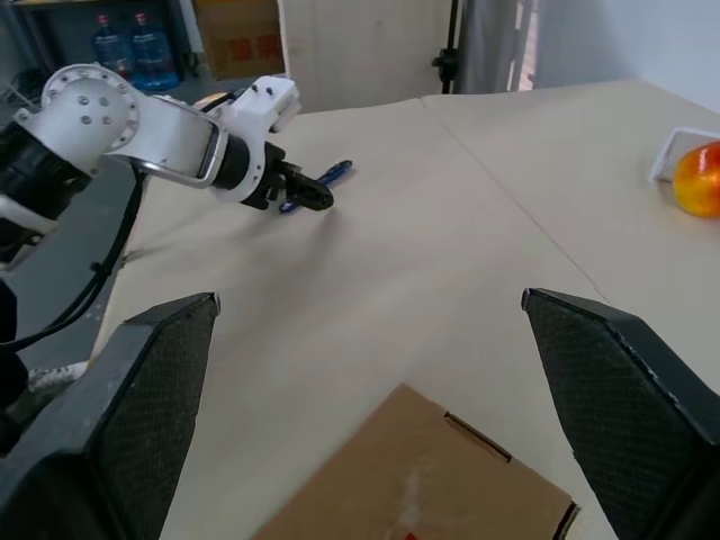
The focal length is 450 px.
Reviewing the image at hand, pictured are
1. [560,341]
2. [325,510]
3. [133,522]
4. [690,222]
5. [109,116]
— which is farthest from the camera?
[690,222]

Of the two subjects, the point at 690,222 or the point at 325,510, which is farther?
the point at 690,222

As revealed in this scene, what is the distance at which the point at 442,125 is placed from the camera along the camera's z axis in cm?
62.8

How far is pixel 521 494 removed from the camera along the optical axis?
178 millimetres

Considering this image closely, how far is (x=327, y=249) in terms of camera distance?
0.414 metres

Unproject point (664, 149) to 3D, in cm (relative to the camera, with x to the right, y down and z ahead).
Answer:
(32.0, -12.5, 44.1)

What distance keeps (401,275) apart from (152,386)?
1.049 feet

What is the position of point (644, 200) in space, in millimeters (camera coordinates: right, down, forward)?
(307, -74, 452)

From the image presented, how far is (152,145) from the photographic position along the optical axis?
0.308 m

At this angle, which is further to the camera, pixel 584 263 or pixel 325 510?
pixel 584 263

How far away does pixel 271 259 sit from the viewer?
40.5 centimetres

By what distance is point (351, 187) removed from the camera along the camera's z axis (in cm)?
50.2

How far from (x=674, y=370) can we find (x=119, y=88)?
1.085ft

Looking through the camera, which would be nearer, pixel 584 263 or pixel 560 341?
pixel 560 341

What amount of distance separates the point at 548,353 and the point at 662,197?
471 mm

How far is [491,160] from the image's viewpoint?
54.1 centimetres

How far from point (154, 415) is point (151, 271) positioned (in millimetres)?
362

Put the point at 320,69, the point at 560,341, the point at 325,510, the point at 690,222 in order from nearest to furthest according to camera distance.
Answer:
the point at 560,341 → the point at 325,510 → the point at 690,222 → the point at 320,69

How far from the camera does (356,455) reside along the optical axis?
0.643 feet

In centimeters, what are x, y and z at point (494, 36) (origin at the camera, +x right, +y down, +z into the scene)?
(39.2, -63.3, 117.5)

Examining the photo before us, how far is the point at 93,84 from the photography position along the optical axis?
28.1cm

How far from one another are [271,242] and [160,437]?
362 mm

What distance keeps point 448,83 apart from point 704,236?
28.71 inches
